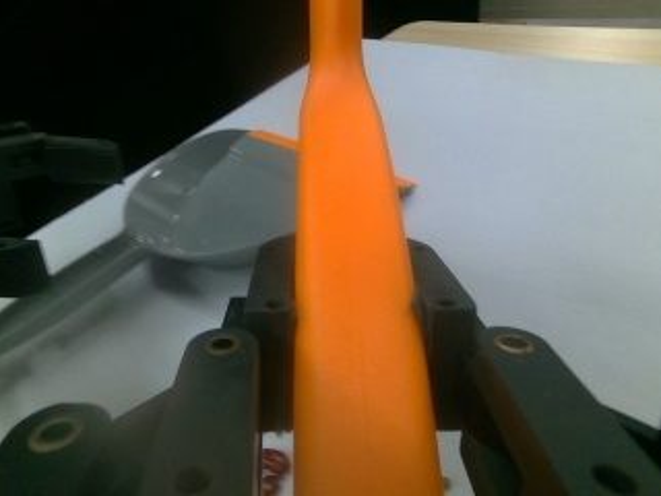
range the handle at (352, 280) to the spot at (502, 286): 15.3 cm
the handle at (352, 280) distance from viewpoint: 8.1 cm
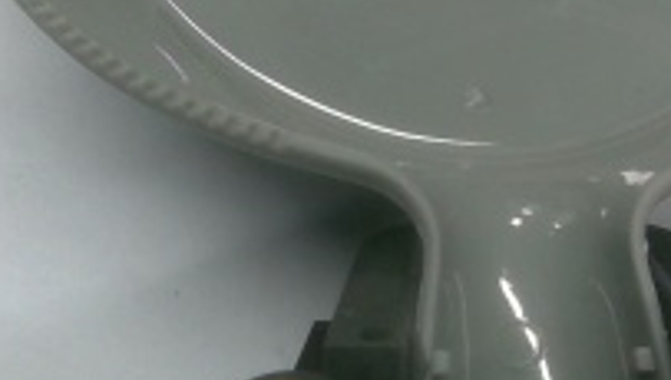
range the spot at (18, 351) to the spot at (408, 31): 8.2 cm
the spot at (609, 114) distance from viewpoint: 12.0 cm
